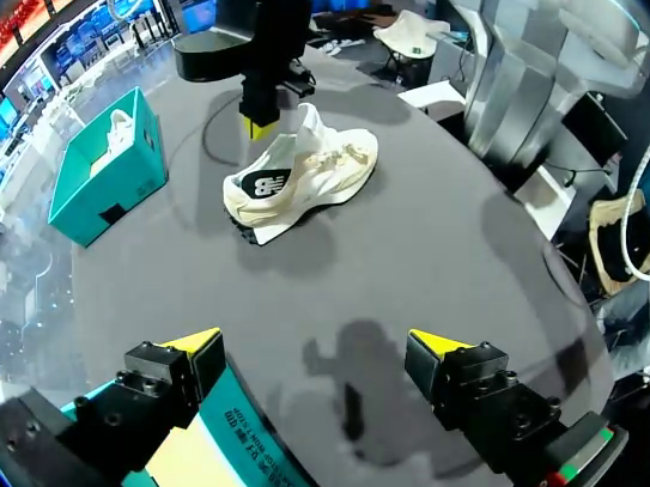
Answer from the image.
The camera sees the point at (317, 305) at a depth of 36 cm.
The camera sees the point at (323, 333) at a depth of 34 cm.
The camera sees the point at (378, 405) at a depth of 30 cm.
